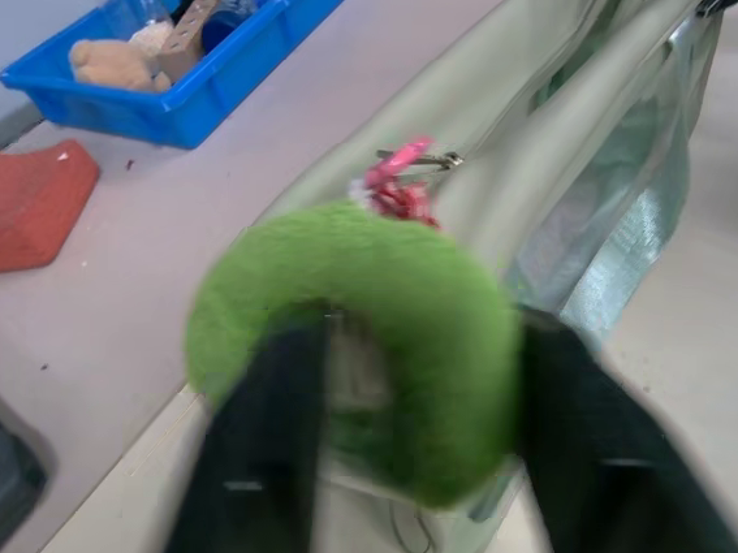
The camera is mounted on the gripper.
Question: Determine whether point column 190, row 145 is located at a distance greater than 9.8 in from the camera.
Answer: Yes

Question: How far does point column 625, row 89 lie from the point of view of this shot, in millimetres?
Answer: Looks like 157 mm.

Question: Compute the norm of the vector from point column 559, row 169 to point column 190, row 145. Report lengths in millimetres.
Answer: Just about 400 mm.

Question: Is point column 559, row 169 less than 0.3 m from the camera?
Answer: Yes

